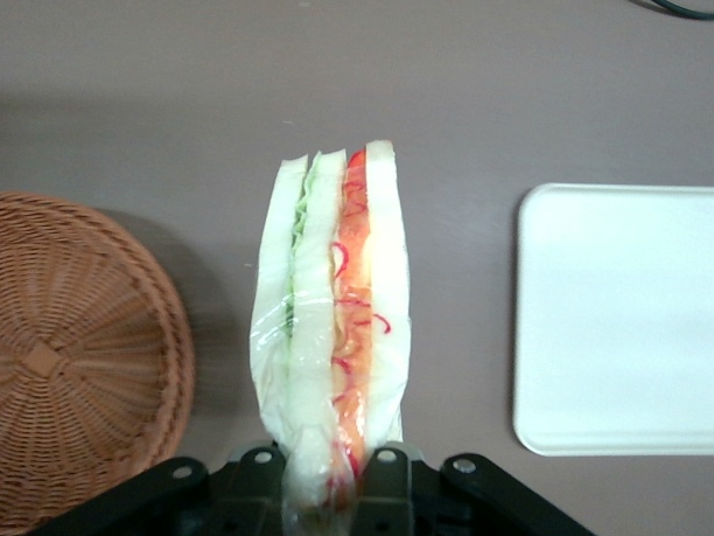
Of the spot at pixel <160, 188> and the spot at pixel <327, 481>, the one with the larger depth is the spot at pixel <160, 188>.
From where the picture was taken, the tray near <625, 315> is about forty-four centimetres away.
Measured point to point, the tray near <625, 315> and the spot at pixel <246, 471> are forty-five centimetres apart.
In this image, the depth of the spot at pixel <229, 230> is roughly forty-four centimetres.
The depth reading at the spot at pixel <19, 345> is forty-two centimetres.
